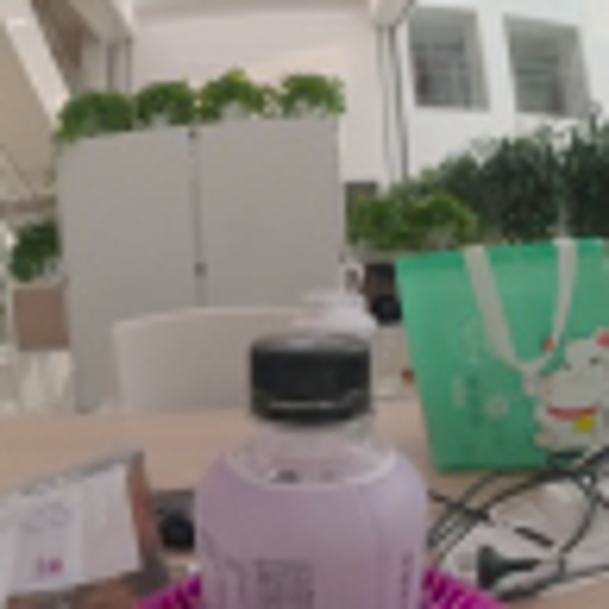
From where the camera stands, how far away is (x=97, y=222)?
9.492 ft

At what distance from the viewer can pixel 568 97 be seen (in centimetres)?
603.7

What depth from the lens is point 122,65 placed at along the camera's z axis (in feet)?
24.189

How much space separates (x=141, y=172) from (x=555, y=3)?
19.866 ft

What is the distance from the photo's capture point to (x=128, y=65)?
7.390 m

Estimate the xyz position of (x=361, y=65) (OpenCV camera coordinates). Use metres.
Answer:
(0.792, -3.442, 7.335)

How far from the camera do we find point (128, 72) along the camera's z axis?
738.9 centimetres

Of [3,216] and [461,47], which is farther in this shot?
[461,47]

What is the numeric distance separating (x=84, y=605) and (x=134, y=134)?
2905 mm

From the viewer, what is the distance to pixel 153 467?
66.0cm

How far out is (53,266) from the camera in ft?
9.869

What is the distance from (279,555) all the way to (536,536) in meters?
0.411

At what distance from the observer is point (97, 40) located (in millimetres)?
7453

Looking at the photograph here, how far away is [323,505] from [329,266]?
9.576 feet

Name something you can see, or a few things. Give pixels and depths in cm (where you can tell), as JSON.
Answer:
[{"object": "clear plastic bottle", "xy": [304, 587]}, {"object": "green bag", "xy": [505, 335], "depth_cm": 57.1}]

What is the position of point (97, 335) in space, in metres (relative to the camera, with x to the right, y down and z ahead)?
(-1.162, 0.159, 2.928)

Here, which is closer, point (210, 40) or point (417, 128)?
point (417, 128)

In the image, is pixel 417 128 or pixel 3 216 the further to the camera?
pixel 417 128
